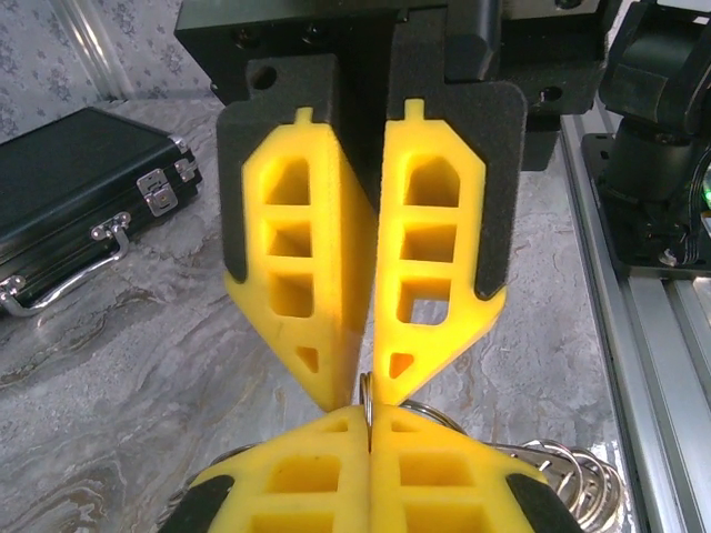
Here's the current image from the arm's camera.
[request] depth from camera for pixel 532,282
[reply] 0.325 m
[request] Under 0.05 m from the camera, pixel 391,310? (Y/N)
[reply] N
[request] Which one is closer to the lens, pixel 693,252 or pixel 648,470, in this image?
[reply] pixel 648,470
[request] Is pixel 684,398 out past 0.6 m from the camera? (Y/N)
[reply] N
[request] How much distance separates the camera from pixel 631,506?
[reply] 0.214 m
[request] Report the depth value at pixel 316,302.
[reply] 0.092 m
